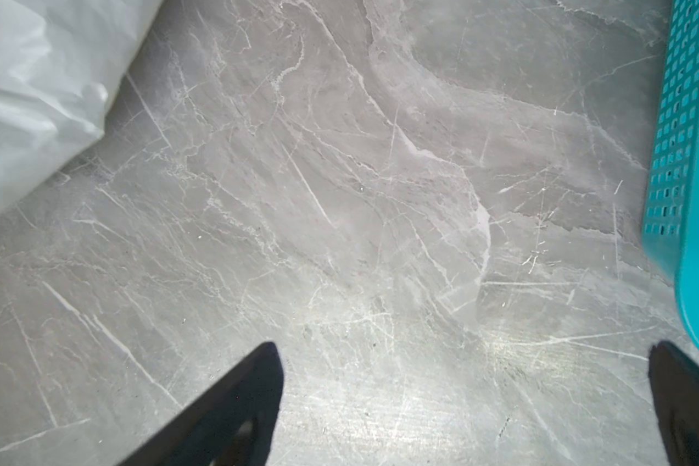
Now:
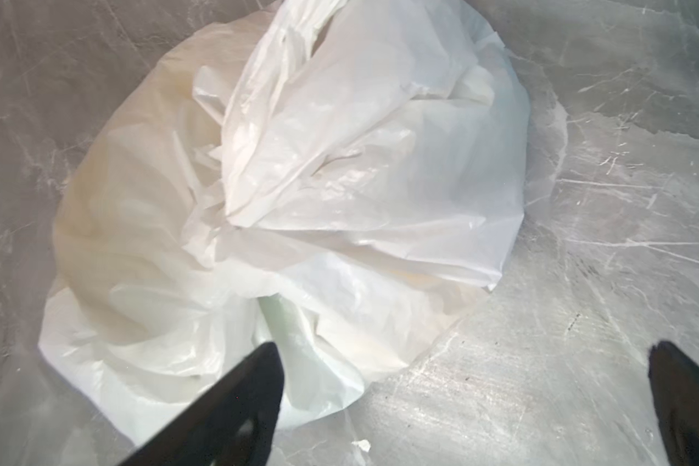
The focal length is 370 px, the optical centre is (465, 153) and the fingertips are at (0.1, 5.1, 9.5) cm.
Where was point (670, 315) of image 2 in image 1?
[592, 407]
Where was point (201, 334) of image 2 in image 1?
out of view
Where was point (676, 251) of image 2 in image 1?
[594, 343]
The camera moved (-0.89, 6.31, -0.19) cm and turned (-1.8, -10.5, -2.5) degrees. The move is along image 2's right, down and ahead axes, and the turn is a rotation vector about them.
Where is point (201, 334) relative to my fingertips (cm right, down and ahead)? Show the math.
In image 1: out of view, so can't triangulate
Depth by eye ≈ 17.7 cm
Right of the camera ≈ -12.7 cm
Down from the camera ≈ 8.1 cm
Offset = (right, down, depth) - fingertips = (-12.7, 8.1, 17.7) - (0.1, 5.1, 9.5) = (-12.8, 3.0, 8.2) cm
Between the fingers? no
